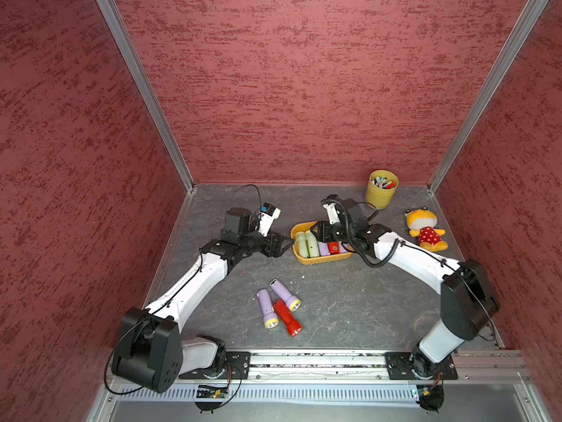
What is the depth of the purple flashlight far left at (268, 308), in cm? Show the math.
Edge pixels: (263, 288), (272, 327)
True size ~ 12.8 cm
Size in pixels = sqrt((272 - 263)**2 + (327 - 288)**2) = 40 px
Focal length ~ 250 px
Distance from the camera = focal length * true size / size in pixels = 250 * 12.8 / 40 = 80.0 cm
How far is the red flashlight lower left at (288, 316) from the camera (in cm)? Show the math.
Edge pixels: (278, 299), (298, 333)
True size ~ 12.1 cm
Size in pixels = sqrt((298 - 278)**2 + (333 - 299)**2) = 39 px
Distance from the camera = focal length * true size / size in pixels = 250 * 12.1 / 39 = 77.6 cm
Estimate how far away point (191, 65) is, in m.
0.84
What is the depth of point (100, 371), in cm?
72.0
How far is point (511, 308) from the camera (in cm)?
81.2
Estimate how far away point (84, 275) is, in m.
0.66
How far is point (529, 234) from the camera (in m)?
0.75
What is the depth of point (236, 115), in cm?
98.3
